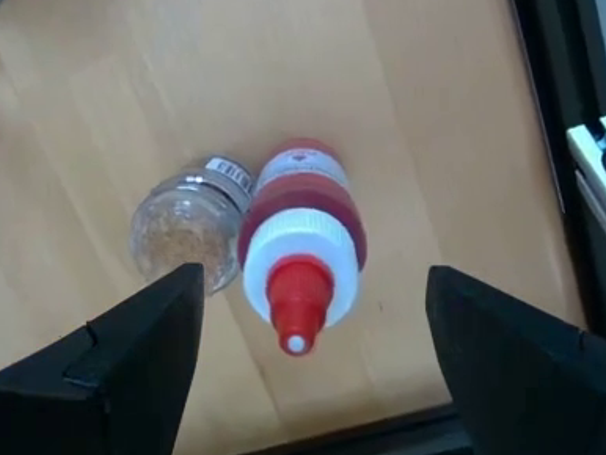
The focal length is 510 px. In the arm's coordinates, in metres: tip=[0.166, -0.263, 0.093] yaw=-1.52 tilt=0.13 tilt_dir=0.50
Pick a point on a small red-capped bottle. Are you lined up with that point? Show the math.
Small red-capped bottle: at (302, 239)
Spot straight below the gripper: (313, 286)
Offset right in the image: about -0.003 m
Offset up in the image: about 0.008 m
Image right, in the arm's axes = (cos(yaw), sin(yaw)) = (cos(-1.52), sin(-1.52)) = (0.051, -0.999)
Image up, in the arm's axes = (-sin(yaw), cos(yaw)) = (0.999, 0.051)
Move = offset right * image right + offset up * image up = -0.003 * (0.051, -0.999) + 0.008 * (0.999, 0.051) = (0.008, 0.003) m
New position = tip + move = (0.166, -0.263) + (0.008, 0.003) = (0.174, -0.260) m
Distance to move = sqrt(0.008^2 + 0.003^2) = 0.009 m
Lined up (within 0.02 m)? 0.009 < 0.02, so yes
